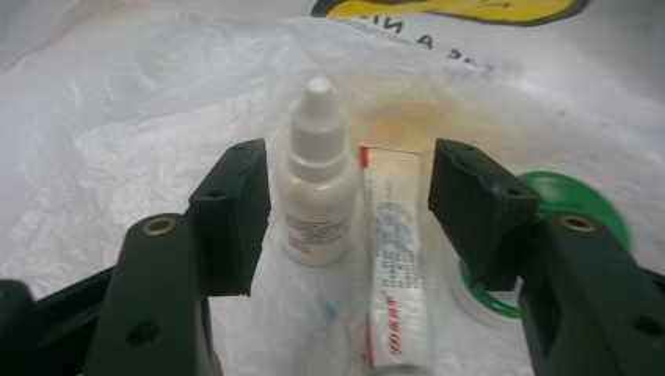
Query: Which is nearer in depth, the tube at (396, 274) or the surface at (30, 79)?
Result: The tube at (396, 274), it seems.
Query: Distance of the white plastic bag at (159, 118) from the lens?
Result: The white plastic bag at (159, 118) sits about 191 mm away.
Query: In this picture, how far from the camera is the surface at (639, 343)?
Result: That's 46 mm.
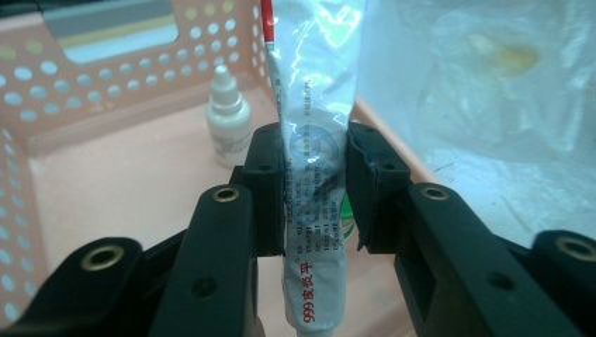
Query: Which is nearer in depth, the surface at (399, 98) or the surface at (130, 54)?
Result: The surface at (130, 54), it seems.
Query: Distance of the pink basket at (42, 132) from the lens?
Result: The pink basket at (42, 132) sits about 237 mm away.
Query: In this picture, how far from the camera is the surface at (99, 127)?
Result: That's 249 mm.
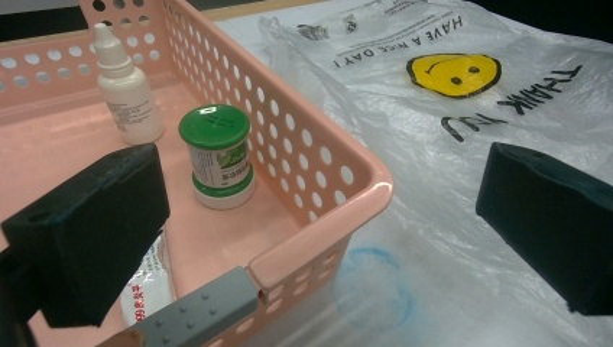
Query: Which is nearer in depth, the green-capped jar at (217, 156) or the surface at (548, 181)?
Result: The surface at (548, 181), it seems.
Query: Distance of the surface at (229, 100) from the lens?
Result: The surface at (229, 100) sits about 221 mm away.
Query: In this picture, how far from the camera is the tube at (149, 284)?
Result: That's 150 mm.
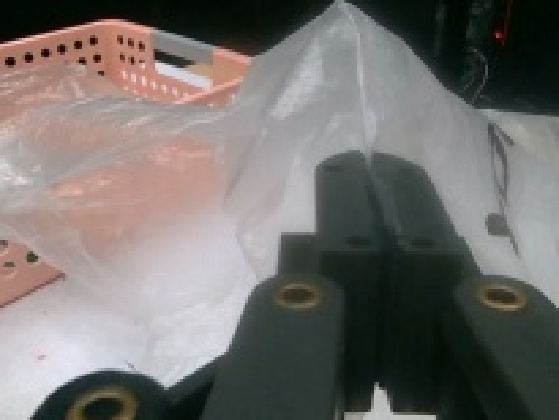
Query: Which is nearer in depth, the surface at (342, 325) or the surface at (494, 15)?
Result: The surface at (342, 325), it seems.
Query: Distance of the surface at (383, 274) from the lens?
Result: The surface at (383, 274) sits about 81 mm away.
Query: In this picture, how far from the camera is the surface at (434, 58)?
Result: That's 1790 mm.
